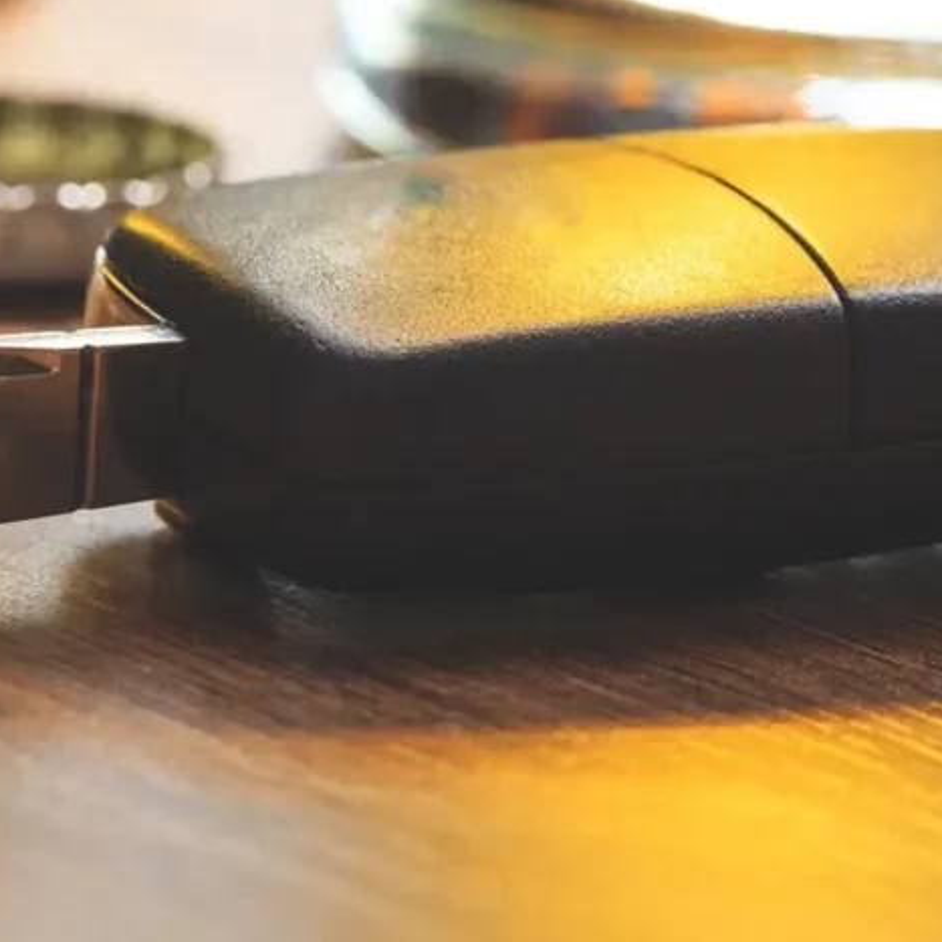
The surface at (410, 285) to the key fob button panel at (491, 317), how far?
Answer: Approximately 0.005 meters
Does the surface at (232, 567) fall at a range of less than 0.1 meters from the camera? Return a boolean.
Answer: False
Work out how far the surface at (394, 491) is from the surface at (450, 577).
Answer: Approximately 0.008 meters
